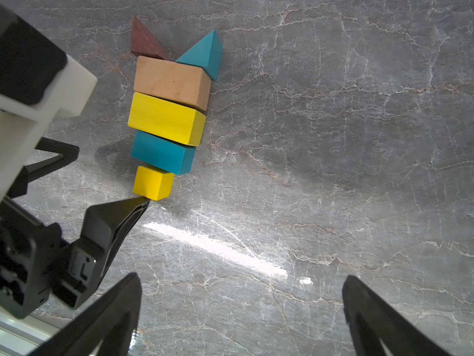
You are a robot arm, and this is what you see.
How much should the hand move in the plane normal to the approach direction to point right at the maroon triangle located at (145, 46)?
84 millimeters to the left, 102 millimeters up

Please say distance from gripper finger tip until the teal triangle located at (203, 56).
roughly 164 millimeters

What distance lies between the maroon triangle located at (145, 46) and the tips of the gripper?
roughly 193 millimeters

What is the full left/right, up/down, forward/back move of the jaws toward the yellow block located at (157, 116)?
74 millimeters to the left, 50 millimeters up, 117 millimeters forward

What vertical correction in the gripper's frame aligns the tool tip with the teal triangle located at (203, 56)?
95 millimeters up

